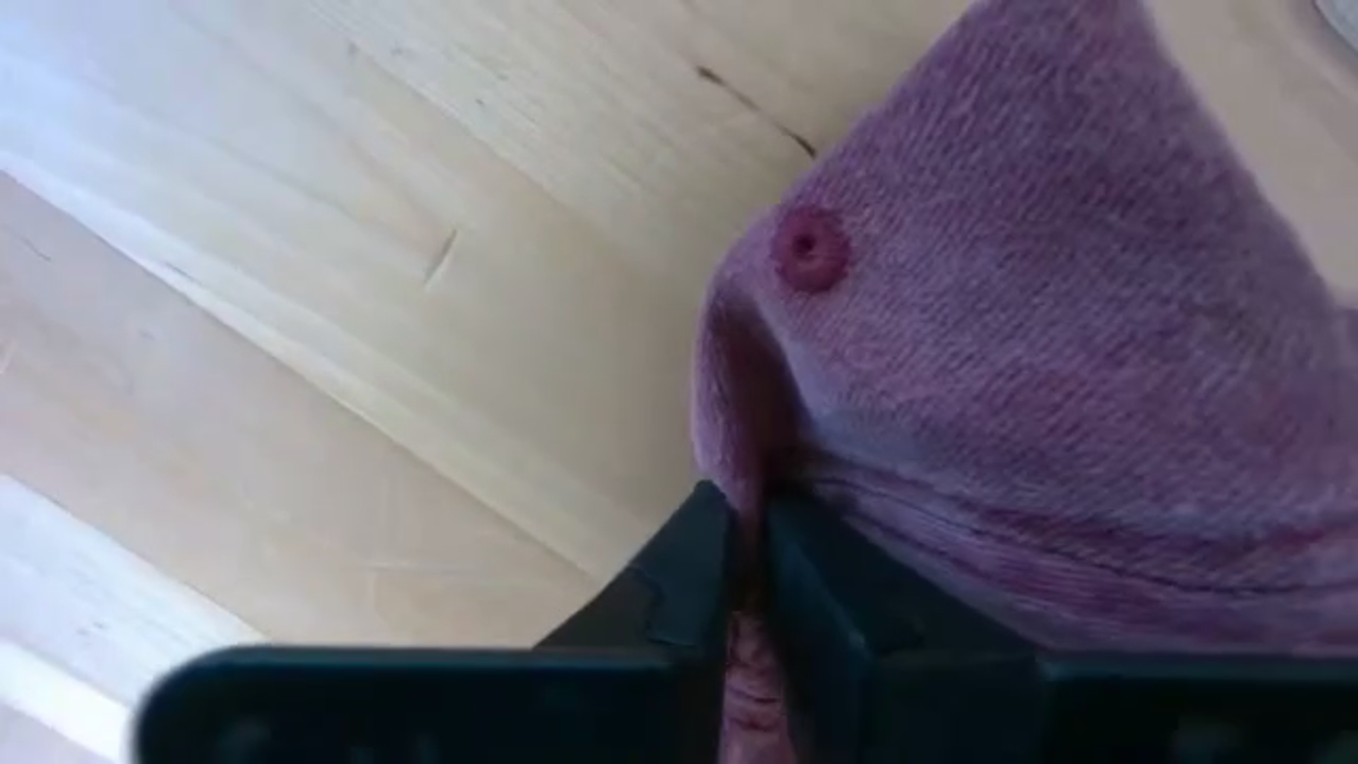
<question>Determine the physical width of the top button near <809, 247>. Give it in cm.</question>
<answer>1.1 cm.</answer>
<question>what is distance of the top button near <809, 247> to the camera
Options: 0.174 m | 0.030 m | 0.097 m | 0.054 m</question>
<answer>0.097 m</answer>
